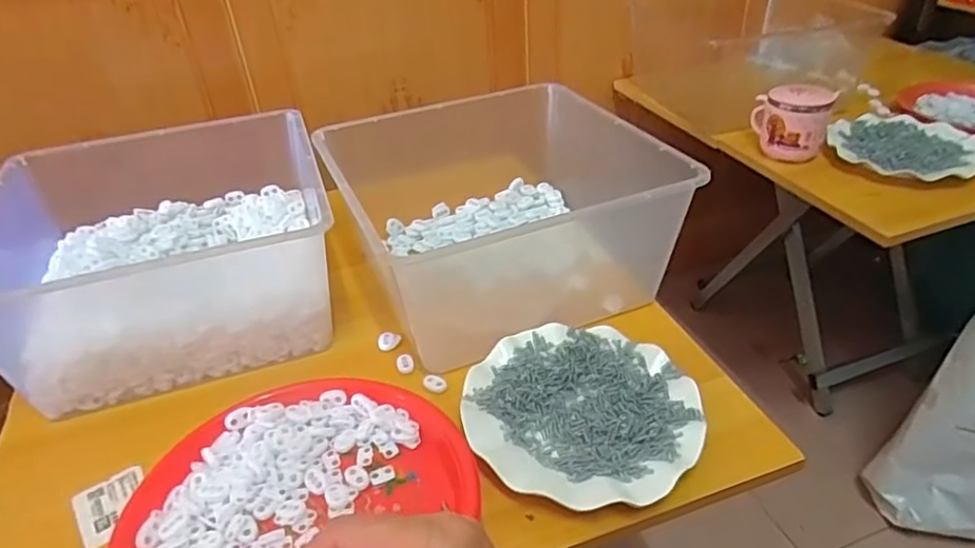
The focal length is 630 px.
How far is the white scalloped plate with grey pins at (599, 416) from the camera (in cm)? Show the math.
Opposite edges: (459, 416), (706, 418)
Real size ≈ 20.0 cm
Size in pixels = √((706 − 459)² + (418 − 416)²) = 247 px
Depth = focal length × real size / size in pixels = 630 × 20.0 / 247 = 51.0 cm
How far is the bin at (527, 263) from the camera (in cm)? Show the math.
Opposite edges: (379, 280), (707, 168)
Real size ≈ 34.6 cm
Size in pixels = √((707 − 379)² + (280 − 168)²) = 347 px
Depth = focal length × real size / size in pixels = 630 × 34.6 / 347 = 62.8 cm
